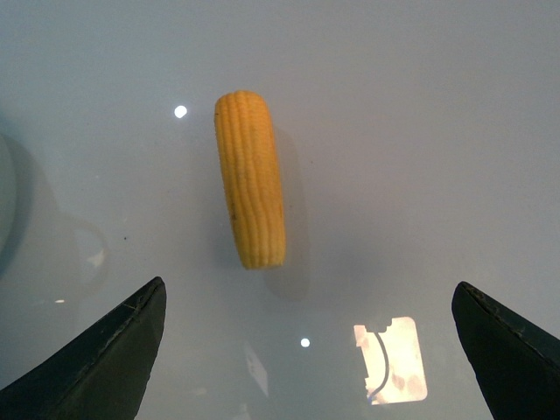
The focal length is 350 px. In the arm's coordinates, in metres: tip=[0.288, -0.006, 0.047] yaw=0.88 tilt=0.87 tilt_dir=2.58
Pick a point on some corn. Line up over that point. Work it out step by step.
Corn: pixel (241, 117)
Where the gripper would land: (324, 322)
Gap right in the picture ≈ -0.060 m
Gap up in the picture ≈ 0.156 m
Picture right, in the arm's axes = (cos(yaw), sin(yaw)) = (cos(0.88), sin(0.88)) = (0.637, 0.771)
Picture up, in the arm's axes = (-sin(yaw), cos(yaw)) = (-0.771, 0.637)
Move = gap right × picture right + gap up × picture up = -0.060 × (0.637, 0.771) + 0.156 × (-0.771, 0.637) = (-0.158, 0.053) m
New position = tip + move = (0.288, -0.006) + (-0.158, 0.053) = (0.130, 0.047) m
Length of the move = √((-0.158)² + 0.053²) = 0.167 m
Lined up before moving (within 0.02 m)? 0.167 ≥ 0.02, so no
